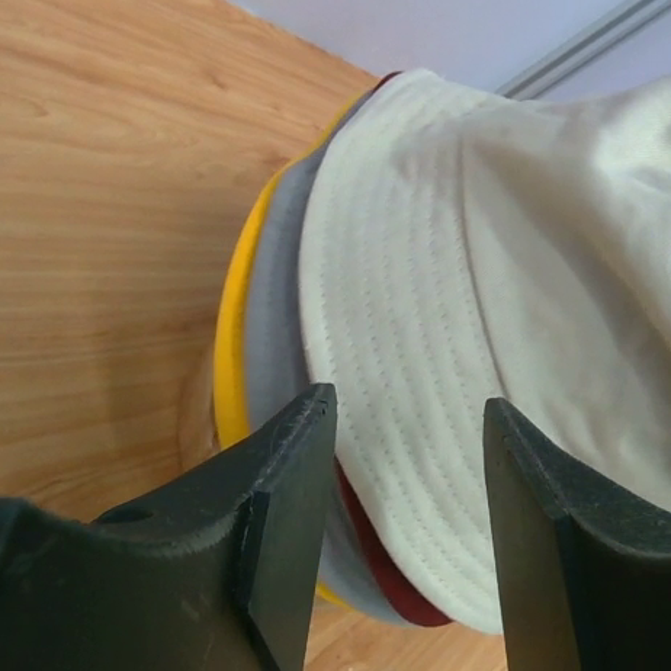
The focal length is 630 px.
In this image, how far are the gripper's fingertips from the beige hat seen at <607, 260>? 7 centimeters from the fingertips.
